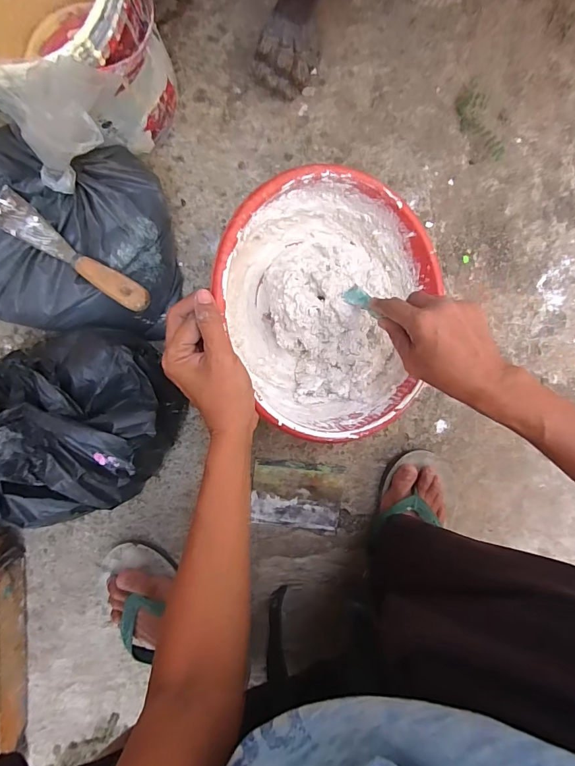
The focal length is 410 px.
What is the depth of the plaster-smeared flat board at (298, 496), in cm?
53.7
